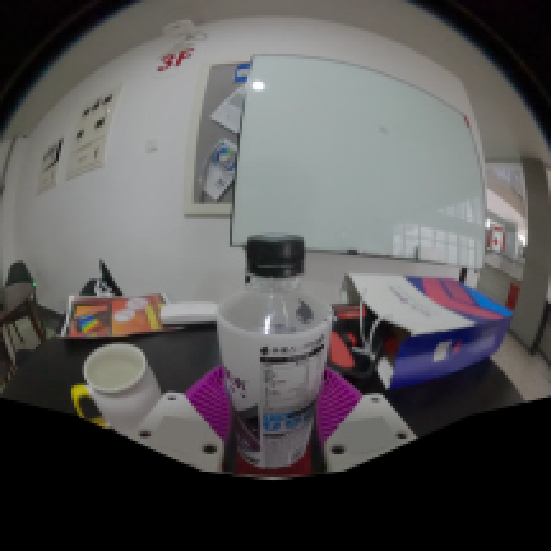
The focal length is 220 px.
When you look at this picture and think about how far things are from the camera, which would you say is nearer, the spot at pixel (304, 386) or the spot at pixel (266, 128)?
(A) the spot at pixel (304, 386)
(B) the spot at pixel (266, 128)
(A) the spot at pixel (304, 386)
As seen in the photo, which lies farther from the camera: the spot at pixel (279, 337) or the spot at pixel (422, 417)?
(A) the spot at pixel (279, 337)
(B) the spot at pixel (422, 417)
(B) the spot at pixel (422, 417)
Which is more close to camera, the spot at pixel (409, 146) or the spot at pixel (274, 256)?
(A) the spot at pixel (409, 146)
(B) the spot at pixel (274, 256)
(B) the spot at pixel (274, 256)
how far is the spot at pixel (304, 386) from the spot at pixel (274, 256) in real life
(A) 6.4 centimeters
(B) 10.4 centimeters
(A) 6.4 centimeters
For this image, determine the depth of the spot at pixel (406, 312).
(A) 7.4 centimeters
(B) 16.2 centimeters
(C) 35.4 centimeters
(C) 35.4 centimeters
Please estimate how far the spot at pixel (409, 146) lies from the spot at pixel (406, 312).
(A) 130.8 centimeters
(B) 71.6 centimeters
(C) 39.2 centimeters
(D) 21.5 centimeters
(B) 71.6 centimeters
